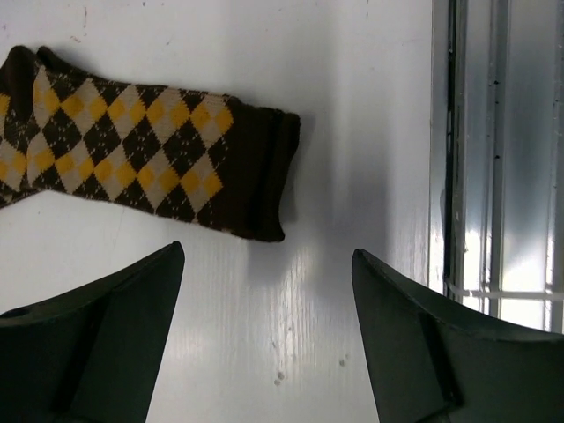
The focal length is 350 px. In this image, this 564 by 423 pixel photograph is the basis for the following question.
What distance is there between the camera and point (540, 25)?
166 millimetres

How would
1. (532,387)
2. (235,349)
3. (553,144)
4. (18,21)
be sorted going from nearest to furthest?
(532,387)
(553,144)
(235,349)
(18,21)

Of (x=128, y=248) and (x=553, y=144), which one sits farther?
(x=128, y=248)

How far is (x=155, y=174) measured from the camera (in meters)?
0.208

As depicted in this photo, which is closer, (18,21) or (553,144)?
(553,144)

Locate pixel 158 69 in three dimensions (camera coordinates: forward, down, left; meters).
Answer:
(0.216, -0.091, 0.077)

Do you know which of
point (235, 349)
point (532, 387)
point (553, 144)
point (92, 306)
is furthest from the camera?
point (235, 349)

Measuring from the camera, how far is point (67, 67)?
0.214 meters

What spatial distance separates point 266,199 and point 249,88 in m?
0.069

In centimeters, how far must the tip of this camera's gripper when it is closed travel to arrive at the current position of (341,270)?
6.4

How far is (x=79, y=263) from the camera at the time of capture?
0.237 m

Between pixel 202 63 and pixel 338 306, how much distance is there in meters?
0.166

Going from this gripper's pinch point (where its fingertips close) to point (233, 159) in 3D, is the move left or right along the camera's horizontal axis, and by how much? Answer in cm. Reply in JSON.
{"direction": "left", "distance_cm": 2.0}

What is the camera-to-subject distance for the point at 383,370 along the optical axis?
0.104 meters

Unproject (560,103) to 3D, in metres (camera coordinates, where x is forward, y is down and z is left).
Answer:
(0.166, -0.054, -0.136)

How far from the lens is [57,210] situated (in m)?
0.239

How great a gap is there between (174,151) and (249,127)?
4.9 cm

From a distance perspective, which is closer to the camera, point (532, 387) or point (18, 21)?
point (532, 387)

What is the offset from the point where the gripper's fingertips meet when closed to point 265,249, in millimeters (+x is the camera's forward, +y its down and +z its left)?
(57, 4, 3)

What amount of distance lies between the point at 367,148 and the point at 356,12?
0.074 meters

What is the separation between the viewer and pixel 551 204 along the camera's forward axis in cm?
16.9

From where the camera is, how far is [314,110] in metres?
0.195

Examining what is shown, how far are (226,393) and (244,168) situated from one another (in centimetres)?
14.2

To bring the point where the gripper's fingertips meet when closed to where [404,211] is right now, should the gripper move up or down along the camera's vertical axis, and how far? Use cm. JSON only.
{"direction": "up", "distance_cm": 1.9}

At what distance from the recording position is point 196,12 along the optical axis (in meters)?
0.208

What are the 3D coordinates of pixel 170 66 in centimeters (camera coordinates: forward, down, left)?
(21.4, -9.2, 6.9)

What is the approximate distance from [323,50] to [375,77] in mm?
33
